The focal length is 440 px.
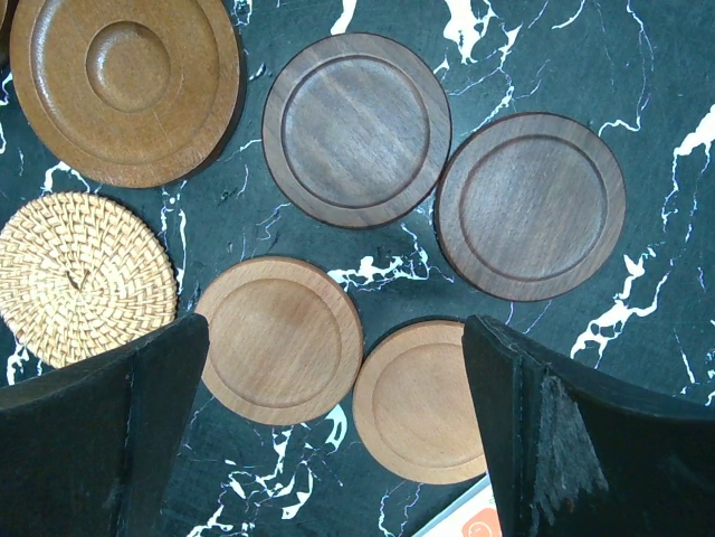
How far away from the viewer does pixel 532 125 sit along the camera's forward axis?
0.20 meters

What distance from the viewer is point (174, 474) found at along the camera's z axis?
0.25 m

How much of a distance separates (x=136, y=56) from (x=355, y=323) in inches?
6.52

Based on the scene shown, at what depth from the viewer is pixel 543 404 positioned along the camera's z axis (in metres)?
0.09

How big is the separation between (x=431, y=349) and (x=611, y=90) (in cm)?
15.0

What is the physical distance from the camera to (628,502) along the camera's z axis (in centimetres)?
6.5

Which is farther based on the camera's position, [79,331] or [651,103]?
[79,331]

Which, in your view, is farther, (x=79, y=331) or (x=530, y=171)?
(x=79, y=331)

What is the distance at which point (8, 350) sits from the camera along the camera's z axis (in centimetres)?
24.1

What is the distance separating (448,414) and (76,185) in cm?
22.6

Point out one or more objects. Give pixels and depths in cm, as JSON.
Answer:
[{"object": "pale coasters", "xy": [279, 340], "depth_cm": 22.6}]

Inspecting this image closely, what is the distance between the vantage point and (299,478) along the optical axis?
246mm

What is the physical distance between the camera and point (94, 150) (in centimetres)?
21.0

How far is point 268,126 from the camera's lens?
207 millimetres

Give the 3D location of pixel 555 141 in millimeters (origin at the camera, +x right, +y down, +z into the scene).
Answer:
(92, -61, 203)

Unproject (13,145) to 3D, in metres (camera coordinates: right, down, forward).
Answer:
(-0.175, -0.064, 0.221)

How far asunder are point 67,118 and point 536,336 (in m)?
0.26
